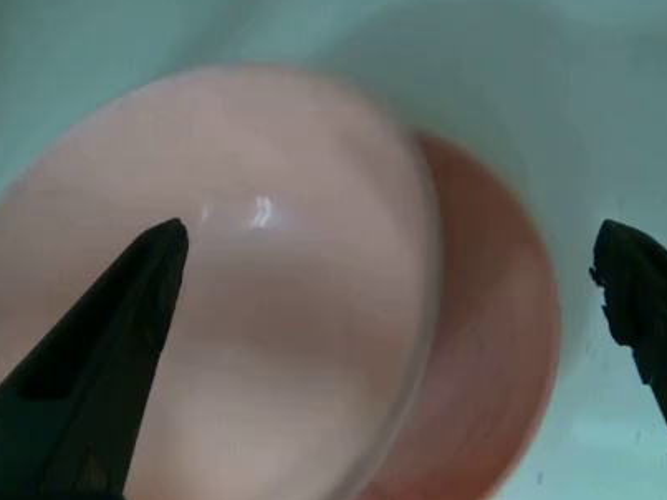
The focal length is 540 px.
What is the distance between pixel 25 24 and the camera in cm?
32.5

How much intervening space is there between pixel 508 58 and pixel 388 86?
5.0cm

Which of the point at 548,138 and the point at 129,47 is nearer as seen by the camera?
the point at 548,138

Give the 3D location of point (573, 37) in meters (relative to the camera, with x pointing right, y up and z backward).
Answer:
(0.096, 0.085, -0.210)

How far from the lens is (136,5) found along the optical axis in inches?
12.00

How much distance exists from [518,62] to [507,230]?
80mm

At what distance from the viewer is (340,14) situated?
10.05 inches

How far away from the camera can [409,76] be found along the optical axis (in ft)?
0.74

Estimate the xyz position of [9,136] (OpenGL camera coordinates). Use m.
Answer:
(-0.168, 0.059, -0.285)

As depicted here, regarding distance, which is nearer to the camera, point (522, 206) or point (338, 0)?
point (522, 206)

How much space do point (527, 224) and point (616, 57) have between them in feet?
0.27

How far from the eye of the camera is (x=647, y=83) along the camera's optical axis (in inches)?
7.54

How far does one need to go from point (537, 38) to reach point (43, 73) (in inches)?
10.09

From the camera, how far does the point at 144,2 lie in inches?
11.97

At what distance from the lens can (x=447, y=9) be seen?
0.24m

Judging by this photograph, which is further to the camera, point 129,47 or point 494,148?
point 129,47

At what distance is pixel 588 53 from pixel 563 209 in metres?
0.07

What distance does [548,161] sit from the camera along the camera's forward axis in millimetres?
189

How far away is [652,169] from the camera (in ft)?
0.58

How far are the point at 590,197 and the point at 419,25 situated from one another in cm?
11.2

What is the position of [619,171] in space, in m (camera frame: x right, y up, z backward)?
(0.098, 0.027, -0.179)
